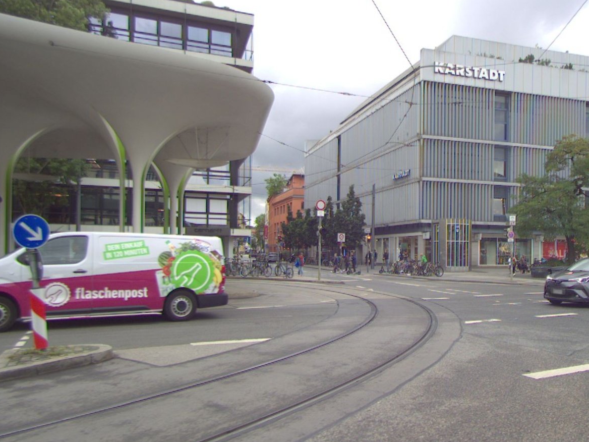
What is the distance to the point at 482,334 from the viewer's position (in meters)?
8.51

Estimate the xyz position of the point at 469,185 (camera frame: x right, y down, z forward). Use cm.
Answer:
(1757, -344, 4810)

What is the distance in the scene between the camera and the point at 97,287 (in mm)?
10645

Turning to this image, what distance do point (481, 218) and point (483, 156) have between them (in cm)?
604

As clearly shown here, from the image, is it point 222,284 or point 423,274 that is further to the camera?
point 423,274

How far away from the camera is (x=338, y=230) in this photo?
50160 mm

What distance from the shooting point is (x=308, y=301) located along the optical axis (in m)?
14.6

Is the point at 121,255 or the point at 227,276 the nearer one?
the point at 121,255

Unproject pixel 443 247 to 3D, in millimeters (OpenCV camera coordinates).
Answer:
(13052, 2228, 42390)

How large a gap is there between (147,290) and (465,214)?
42.6 m

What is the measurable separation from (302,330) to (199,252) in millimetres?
3625

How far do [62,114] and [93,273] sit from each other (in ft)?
39.0

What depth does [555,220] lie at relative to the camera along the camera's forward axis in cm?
3086

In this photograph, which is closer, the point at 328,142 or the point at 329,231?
the point at 329,231

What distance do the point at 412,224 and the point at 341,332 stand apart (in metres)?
42.5

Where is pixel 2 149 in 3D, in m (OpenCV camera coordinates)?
(-10.48, -2.47, 20.06)

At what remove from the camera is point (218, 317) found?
11391 mm

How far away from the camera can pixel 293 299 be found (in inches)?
618

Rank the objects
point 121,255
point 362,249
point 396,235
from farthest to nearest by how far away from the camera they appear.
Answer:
point 362,249
point 396,235
point 121,255

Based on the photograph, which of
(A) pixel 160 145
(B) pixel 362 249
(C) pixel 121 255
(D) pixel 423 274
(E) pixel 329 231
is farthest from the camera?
(B) pixel 362 249

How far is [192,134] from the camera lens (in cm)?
2230

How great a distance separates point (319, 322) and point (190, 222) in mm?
35617

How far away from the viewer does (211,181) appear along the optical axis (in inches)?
1737
